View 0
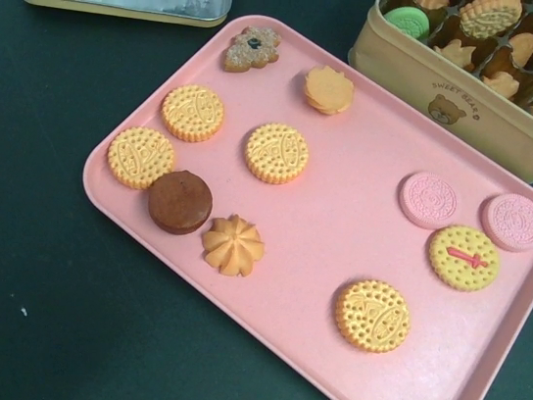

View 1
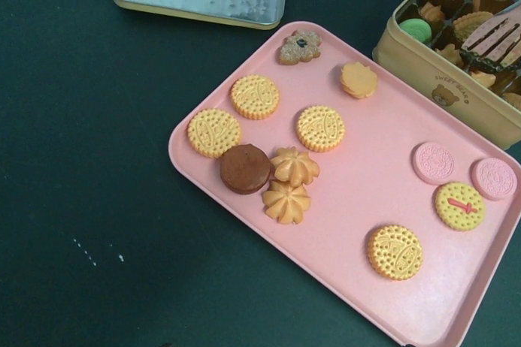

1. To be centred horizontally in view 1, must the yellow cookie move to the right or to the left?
left
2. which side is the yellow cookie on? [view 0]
right
